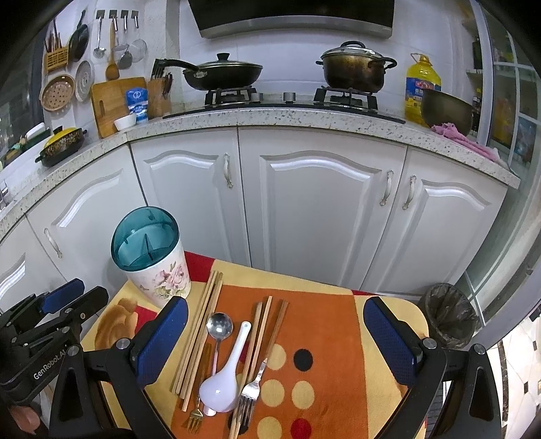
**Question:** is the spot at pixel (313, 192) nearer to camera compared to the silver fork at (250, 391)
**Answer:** no

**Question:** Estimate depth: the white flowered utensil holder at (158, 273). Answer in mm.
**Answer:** Depth: 261 millimeters.

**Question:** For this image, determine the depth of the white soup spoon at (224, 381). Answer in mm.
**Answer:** Its depth is about 224 millimeters.

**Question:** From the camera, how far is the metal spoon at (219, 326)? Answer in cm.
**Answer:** Somewhere near 28.1 centimeters.

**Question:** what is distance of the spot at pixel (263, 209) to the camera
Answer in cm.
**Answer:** Maybe 63.7 centimeters.

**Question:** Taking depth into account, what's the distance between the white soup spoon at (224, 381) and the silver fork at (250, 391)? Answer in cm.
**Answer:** Close to 3.7 centimeters.

